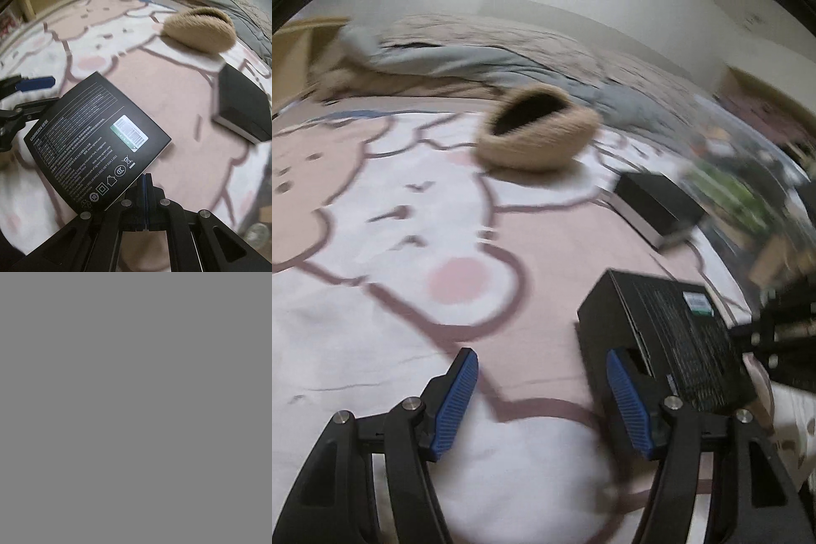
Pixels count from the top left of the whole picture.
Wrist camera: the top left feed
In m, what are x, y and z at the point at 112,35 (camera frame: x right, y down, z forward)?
(-0.055, -0.223, 0.218)

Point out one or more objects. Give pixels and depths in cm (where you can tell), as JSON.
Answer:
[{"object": "white-green label", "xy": [130, 133], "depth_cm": 9.6}, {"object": "tan fuzzy pouch", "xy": [200, 33]}]

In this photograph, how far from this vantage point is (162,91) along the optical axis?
0.170 metres

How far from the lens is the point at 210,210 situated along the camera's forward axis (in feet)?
0.417

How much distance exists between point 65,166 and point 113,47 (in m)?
0.224

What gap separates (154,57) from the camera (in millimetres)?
191

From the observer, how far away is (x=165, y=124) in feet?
0.510

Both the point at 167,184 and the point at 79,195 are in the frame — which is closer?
the point at 79,195

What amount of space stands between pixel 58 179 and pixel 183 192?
5.18 inches

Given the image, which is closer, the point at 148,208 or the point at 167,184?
the point at 148,208

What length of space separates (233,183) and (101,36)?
1.220ft

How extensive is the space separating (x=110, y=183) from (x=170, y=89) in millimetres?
149

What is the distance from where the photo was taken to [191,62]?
0.192 metres

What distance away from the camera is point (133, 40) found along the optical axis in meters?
0.210

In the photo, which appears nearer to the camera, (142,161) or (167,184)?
(142,161)

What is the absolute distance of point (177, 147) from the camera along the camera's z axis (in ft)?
0.485

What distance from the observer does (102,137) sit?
0.093 m

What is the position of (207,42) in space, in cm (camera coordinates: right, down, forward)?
(12.6, -17.6, 16.2)
